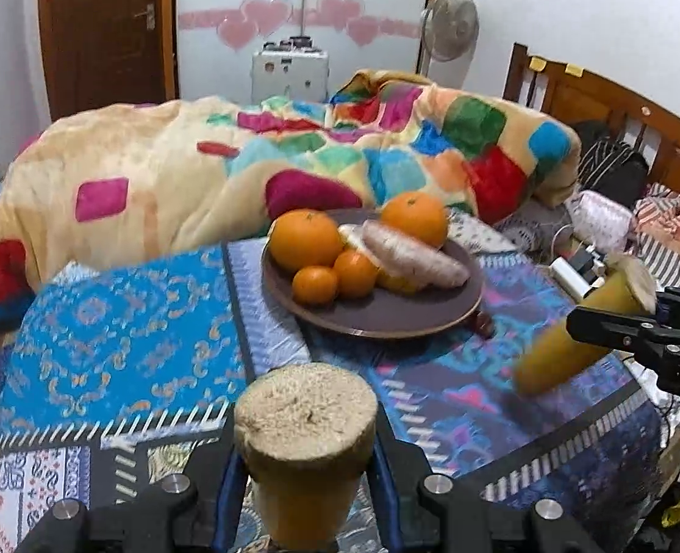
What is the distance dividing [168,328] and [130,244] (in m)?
0.27

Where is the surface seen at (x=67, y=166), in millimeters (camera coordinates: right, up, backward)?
(-473, 211, -516)

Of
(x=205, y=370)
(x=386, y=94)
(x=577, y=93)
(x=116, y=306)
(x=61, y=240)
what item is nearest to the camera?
(x=205, y=370)

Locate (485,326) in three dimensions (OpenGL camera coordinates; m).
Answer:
(0.119, -0.038, -0.288)

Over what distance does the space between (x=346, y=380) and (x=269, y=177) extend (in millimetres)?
474

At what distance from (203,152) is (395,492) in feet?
2.09

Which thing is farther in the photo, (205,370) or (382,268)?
(382,268)

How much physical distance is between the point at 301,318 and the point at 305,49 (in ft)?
5.69

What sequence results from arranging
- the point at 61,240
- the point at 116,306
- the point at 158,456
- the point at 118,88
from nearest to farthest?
the point at 158,456 → the point at 116,306 → the point at 61,240 → the point at 118,88

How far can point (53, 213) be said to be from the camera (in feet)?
1.57

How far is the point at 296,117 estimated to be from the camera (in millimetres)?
990

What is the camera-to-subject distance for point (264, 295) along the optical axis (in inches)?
12.15

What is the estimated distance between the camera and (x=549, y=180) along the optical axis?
0.74 m

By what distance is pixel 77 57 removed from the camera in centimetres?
171.6

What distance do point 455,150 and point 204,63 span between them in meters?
1.61

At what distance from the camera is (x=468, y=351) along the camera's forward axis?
273 millimetres

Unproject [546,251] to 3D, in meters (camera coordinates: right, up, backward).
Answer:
(0.487, 0.069, -0.788)

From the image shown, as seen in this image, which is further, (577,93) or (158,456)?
(577,93)

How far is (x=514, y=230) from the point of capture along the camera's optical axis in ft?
2.42

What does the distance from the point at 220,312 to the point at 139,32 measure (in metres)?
2.54

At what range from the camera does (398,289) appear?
31.1 centimetres

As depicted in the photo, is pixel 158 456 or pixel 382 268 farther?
pixel 382 268

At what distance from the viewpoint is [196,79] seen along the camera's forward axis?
1.72 meters
